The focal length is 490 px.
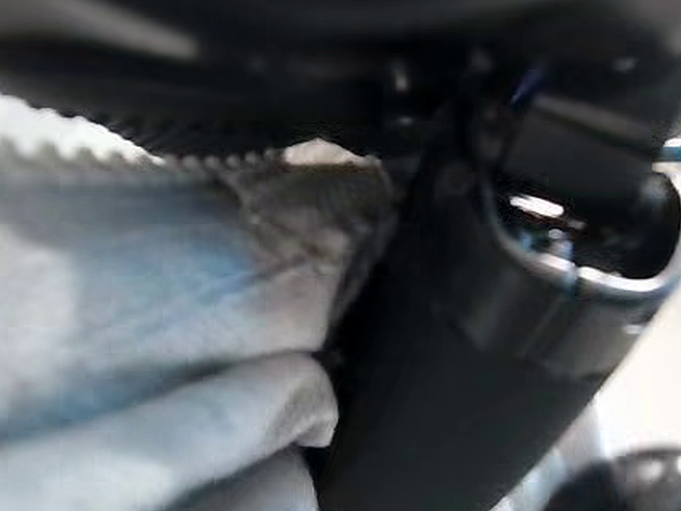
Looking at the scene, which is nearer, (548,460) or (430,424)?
(430,424)

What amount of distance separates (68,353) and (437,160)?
5.7 cm

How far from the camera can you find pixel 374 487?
0.089 metres

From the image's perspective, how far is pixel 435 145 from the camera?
0.072 meters

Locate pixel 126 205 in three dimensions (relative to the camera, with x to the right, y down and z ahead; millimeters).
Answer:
(-33, -8, 78)

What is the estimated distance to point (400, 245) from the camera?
0.078 meters

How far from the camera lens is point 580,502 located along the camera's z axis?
133mm

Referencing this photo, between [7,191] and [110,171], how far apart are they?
0.015m

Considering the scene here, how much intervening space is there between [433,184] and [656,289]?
0.109ft

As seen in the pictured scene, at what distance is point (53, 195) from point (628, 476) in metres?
0.153

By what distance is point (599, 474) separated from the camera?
13.4 centimetres

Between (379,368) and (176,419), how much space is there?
34 mm

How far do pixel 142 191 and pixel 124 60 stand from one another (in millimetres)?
22

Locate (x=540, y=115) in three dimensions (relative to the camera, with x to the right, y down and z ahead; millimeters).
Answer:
(25, -17, 64)

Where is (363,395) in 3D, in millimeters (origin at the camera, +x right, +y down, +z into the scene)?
(4, 25, 84)

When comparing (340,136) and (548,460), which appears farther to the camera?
(548,460)

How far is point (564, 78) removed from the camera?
0.214 feet

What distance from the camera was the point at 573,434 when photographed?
145 mm

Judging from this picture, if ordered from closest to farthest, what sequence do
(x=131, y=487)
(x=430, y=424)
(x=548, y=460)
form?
(x=131, y=487) → (x=430, y=424) → (x=548, y=460)

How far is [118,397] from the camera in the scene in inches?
2.61

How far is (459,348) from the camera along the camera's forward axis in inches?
2.91

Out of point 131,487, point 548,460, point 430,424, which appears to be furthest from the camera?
point 548,460
